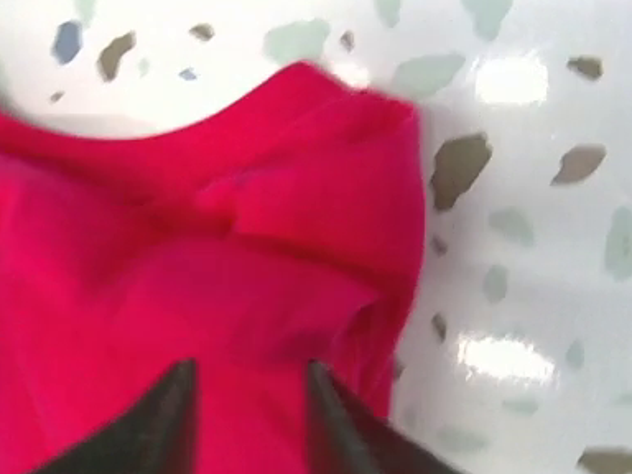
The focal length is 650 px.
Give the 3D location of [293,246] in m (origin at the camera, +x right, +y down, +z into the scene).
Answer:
(-0.007, 0.003, 0.201)

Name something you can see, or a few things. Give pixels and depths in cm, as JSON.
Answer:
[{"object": "red t-shirt", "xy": [45, 270], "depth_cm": 22.1}]

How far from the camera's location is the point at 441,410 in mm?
215

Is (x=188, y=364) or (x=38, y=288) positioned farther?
(x=38, y=288)

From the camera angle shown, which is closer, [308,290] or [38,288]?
[308,290]

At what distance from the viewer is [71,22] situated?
235mm

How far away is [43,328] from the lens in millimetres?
236

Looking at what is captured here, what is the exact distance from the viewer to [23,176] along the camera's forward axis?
8.91 inches

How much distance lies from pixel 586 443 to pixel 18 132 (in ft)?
0.75

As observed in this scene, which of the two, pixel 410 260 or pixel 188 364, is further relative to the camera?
pixel 410 260

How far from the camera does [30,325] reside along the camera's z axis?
238mm

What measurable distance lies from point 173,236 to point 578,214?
0.13m

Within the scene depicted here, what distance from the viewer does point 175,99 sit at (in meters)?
0.23

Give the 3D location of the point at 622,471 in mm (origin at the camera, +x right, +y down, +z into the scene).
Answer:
(93, 71, 198)

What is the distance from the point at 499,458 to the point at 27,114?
216 millimetres

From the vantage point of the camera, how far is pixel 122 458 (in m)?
0.08

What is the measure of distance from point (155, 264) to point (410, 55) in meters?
0.10

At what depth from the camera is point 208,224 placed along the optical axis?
0.22m
